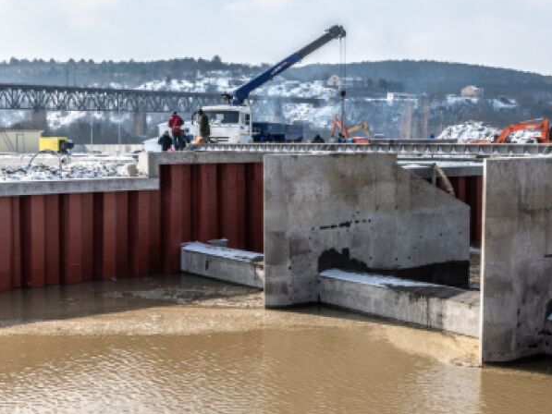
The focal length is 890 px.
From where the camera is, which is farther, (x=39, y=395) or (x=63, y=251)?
(x=63, y=251)

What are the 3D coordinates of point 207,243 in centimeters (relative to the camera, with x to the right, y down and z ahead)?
(-126, 67, 1623)

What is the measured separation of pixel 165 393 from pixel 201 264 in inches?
276

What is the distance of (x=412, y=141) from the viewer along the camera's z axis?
35085 millimetres

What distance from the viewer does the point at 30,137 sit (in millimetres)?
50306

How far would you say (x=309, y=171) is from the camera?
1247 centimetres

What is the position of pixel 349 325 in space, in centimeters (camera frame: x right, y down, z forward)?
(92, 150, 1124)

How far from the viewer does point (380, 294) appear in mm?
11694

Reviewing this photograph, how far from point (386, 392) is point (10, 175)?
419 inches

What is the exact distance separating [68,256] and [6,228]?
1196mm

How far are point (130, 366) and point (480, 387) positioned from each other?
352 cm

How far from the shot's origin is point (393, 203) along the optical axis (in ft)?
44.1

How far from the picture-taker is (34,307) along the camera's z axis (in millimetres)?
12298

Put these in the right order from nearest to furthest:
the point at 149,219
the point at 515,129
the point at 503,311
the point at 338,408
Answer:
the point at 338,408, the point at 503,311, the point at 149,219, the point at 515,129

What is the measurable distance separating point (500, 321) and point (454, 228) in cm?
513

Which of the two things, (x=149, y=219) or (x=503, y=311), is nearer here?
(x=503, y=311)

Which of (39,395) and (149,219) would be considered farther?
(149,219)

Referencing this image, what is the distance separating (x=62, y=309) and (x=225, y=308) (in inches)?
88.8

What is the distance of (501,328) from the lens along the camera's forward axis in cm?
924

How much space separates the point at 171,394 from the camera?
818cm

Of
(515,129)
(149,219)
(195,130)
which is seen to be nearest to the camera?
(149,219)

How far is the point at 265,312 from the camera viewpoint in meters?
12.0

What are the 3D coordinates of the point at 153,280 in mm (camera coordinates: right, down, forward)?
(-2054, 1236, 14859)
